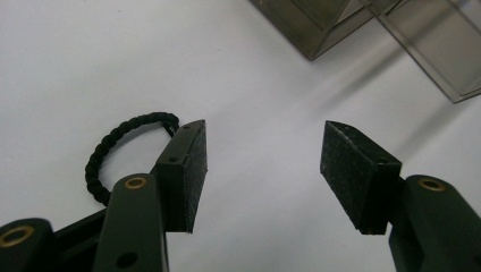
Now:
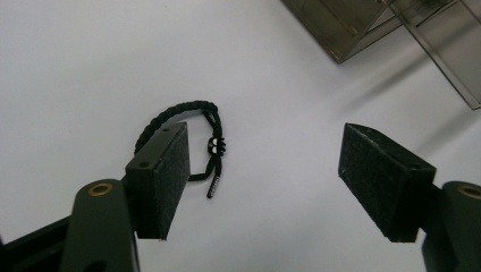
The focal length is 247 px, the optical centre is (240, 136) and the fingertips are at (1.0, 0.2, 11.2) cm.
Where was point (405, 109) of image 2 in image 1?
[385, 105]
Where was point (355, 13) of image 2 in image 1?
[321, 4]
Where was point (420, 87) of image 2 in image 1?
[398, 82]
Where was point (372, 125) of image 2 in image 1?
[351, 123]
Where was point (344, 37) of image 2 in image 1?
[313, 32]
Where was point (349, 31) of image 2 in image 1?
[318, 24]
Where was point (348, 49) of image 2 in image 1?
[319, 44]
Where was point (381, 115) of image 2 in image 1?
[361, 112]
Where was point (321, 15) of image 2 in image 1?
[288, 10]
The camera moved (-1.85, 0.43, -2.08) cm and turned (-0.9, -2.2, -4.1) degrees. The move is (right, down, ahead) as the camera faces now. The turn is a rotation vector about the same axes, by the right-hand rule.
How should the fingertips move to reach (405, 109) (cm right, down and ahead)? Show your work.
Same point in image 1: (385, 105)
Lens distortion: small
Corrected for the turn = (385, 105) rotated by (0.9, 2.2, 4.1) degrees = (400, 111)
Shift in x = 400 - 405 = -5 px, too small to triangulate
Estimated depth ~ 23.1 cm
Right of the camera ~ 15.6 cm
Down from the camera ~ -2.5 cm
Offset = (right, down, depth) - fingertips = (15.6, -2.5, 23.1) - (1.0, 0.2, 11.2) = (14.6, -2.7, 11.9) cm
Is that point where the fingertips would close? no
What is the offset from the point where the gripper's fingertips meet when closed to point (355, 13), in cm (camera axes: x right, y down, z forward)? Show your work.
Same point in image 1: (321, 4)
Lens distortion: small
Corrected for the turn = (321, 4) rotated by (0.9, 2.2, 4.1) degrees = (342, 4)
Shift in x = 342 - 355 = -13 px
Pixels from centre = 342 - 240 = 102 px
Depth = (focal length * move right - pixels from centre * move ahead) / shift = (247 * (-1.85) - 102 * (-2.08)) / (-13) = (-456.95 - (-212.16)) / (-13) = -244.79 / (-13) = 18.8 cm
Right of the camera = (x - centre x) * depth / focal length = (355 - 240) * 18.8 / 247 = 8.8 cm
Down from the camera = (y - centre y) * depth / focal length = (13 - 136) * 18.8 / 247 = -9.4 cm
Offset = (right, down, depth) - fingertips = (8.8, -9.4, 18.8) - (1.0, 0.2, 11.2) = (7.8, -9.6, 7.6) cm
Is that point where the fingertips would close? no
